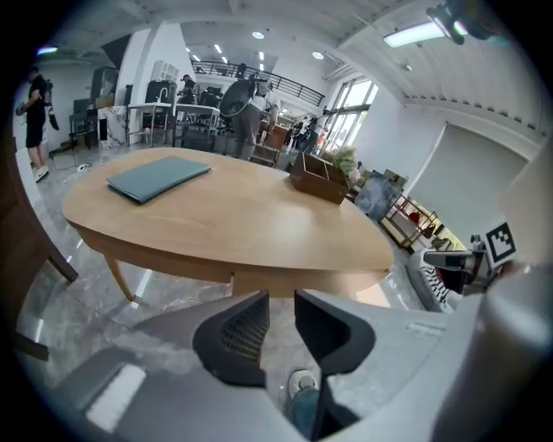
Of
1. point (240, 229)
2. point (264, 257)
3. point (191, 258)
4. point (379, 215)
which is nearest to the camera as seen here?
point (191, 258)

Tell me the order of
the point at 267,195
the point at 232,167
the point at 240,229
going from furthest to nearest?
the point at 232,167
the point at 267,195
the point at 240,229

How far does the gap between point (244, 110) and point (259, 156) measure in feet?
3.499

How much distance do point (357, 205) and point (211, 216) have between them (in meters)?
2.645

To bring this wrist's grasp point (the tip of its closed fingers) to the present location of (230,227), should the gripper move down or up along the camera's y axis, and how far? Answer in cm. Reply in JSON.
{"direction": "up", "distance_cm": 4.7}

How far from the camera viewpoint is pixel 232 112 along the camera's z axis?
40.80 inches

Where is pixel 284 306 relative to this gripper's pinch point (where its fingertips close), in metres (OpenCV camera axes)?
(0.009, 0.324, 0.416)

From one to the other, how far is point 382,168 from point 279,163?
223.2cm

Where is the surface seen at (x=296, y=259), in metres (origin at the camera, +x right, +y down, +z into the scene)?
(0.023, 0.052, 0.183)

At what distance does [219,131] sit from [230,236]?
3.059 m

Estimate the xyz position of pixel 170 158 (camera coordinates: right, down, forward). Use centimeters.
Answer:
(-31.9, -18.9, 28.4)

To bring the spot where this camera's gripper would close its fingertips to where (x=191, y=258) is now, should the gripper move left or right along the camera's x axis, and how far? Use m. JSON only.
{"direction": "left", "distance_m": 0.112}

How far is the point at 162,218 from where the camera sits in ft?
0.491

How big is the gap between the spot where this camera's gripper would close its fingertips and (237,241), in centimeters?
9.7

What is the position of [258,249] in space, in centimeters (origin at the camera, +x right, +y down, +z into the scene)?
(-3.0, 3.6, 17.4)

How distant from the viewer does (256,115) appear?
112.9cm

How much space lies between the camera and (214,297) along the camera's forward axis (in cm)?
45.7

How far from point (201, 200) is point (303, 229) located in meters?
0.199

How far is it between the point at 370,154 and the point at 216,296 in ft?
12.348

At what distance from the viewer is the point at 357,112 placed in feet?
9.680

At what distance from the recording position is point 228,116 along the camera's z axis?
3.482 ft

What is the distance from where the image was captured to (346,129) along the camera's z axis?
11.229 feet

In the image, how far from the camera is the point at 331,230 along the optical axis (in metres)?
0.287

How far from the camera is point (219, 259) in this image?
5.53 inches

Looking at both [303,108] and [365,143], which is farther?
[303,108]

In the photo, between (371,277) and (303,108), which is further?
(303,108)

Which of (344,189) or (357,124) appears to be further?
(357,124)
